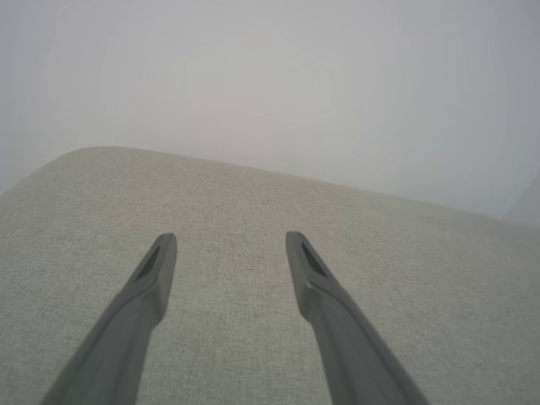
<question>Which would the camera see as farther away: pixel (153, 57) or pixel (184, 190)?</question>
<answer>pixel (153, 57)</answer>
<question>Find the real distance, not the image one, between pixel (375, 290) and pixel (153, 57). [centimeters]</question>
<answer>56.2</answer>
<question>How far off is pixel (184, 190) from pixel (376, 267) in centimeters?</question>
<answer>24.5</answer>
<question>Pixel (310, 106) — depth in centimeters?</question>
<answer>60.7</answer>
